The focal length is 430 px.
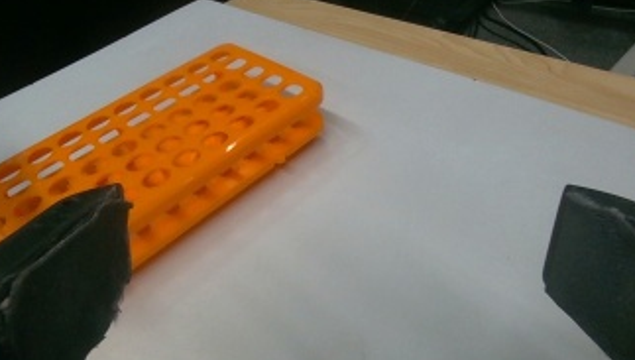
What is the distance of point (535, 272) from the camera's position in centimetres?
23.6

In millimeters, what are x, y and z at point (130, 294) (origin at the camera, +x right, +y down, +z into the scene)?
(-114, 69, 253)

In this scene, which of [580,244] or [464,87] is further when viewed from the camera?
[464,87]

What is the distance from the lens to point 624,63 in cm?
134.8

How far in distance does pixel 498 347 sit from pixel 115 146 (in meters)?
0.256

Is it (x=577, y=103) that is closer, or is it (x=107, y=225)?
(x=107, y=225)

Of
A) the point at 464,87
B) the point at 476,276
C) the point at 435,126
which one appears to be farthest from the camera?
the point at 464,87

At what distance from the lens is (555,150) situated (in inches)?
11.75

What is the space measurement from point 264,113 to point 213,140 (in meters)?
0.042

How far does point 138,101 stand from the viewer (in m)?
0.317

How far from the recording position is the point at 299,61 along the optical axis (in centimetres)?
42.5

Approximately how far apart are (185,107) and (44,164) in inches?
4.02

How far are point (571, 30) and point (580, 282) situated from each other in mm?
1826

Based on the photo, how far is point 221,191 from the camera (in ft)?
0.915

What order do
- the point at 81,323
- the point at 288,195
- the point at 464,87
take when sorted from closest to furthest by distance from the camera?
the point at 81,323 → the point at 288,195 → the point at 464,87

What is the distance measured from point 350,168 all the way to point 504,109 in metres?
0.130

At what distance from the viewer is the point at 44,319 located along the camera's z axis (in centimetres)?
5.9

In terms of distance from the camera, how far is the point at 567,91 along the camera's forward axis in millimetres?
375

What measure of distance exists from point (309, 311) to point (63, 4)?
100.8 cm

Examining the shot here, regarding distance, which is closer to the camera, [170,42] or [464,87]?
[464,87]

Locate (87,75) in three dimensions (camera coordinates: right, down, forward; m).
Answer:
(-0.258, -0.117, 0.461)

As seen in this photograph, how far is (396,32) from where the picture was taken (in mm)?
485

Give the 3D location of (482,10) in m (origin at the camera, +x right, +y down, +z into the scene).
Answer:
(0.652, -0.671, 1.723)
